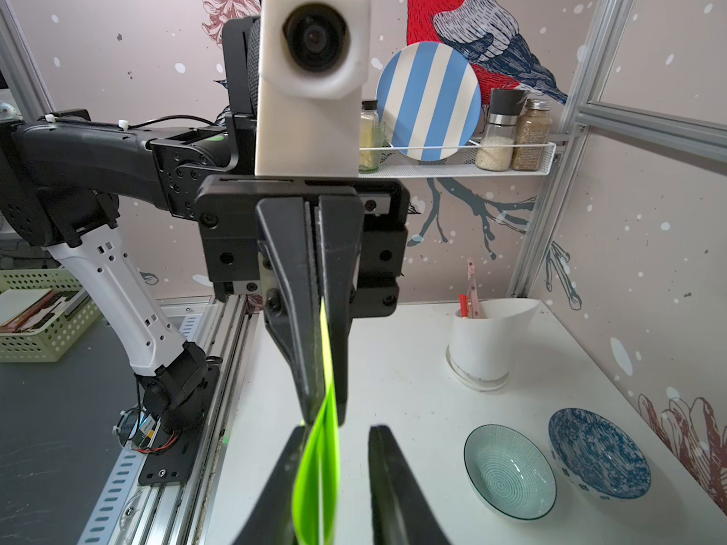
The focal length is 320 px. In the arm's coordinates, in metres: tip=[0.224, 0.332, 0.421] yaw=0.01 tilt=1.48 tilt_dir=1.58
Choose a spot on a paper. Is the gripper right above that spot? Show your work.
Paper: at (314, 468)
Spot straight below the gripper: (340, 440)
Offset right in the picture ≈ -0.006 m
Offset up in the picture ≈ -0.018 m
Picture right, in the arm's axes = (cos(yaw), sin(yaw)) = (cos(0.01), sin(0.01)) = (1.000, 0.010)
Picture up, in the arm's axes = (-sin(yaw), cos(yaw)) = (-0.010, 1.000)
Move = offset right × picture right + offset up × picture up = -0.006 × (1.000, 0.010) + (-0.018) × (-0.010, 1.000) = (-0.006, -0.018) m
Goal = tip + move = (0.224, 0.332) + (-0.006, -0.018) = (0.218, 0.314) m
Distance to move = √((-0.006)² + (-0.018)²) = 0.019 m
Lined up (within 0.02 m)? 0.019 < 0.02, so yes
